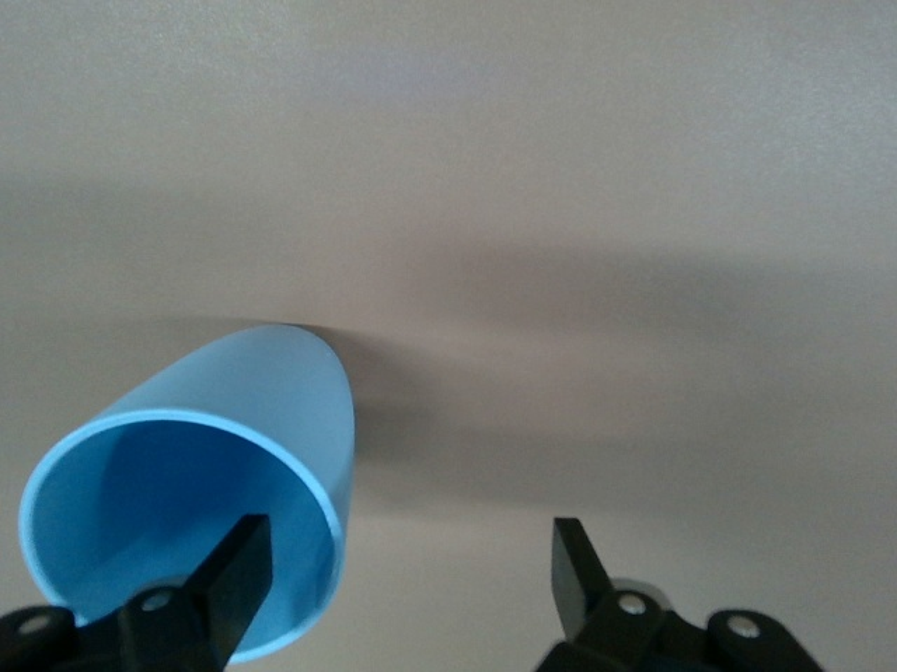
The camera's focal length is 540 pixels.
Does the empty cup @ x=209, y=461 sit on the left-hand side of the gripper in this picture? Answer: Yes.
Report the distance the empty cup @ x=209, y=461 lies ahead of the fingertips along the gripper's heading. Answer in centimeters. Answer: ~4.1 cm.
